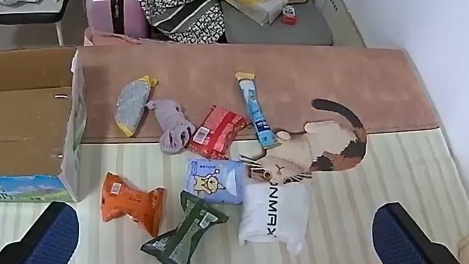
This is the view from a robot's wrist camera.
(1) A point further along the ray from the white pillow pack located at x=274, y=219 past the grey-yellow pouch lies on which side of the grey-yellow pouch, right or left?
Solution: left
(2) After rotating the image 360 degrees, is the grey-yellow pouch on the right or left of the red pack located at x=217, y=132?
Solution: left
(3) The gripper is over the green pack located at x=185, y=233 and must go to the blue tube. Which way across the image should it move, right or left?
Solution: right
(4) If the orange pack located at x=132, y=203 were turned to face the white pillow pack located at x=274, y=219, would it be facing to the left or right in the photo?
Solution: right
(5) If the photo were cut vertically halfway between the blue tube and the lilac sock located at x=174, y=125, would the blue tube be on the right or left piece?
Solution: right
